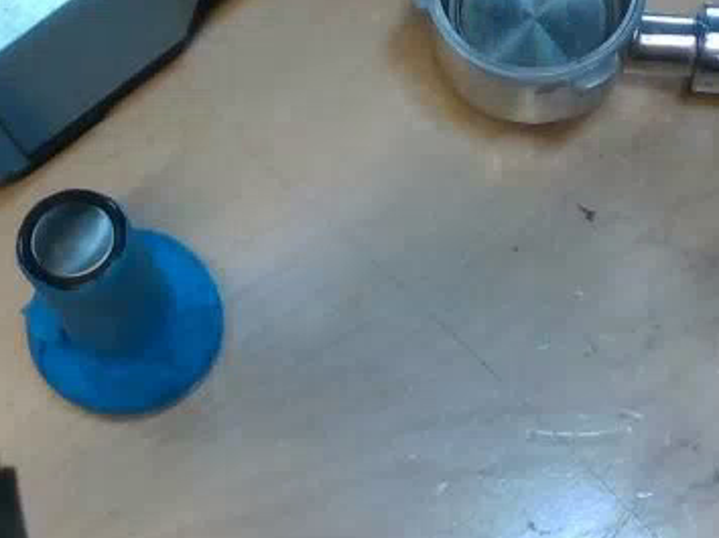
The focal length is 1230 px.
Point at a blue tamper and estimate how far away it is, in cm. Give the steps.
Position in the image: (126, 309)
Endpoints: (26, 310), (215, 288)
Size in pixels = √((215 - 26)² + (310 - 288)²) = 190 px
True size ≈ 4.9 cm
Distance = focal length × true size / size in pixels = 1230 × 4.9 / 190 = 31.7 cm
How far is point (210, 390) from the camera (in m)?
0.334
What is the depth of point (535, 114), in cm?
34.7
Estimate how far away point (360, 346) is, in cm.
33.9
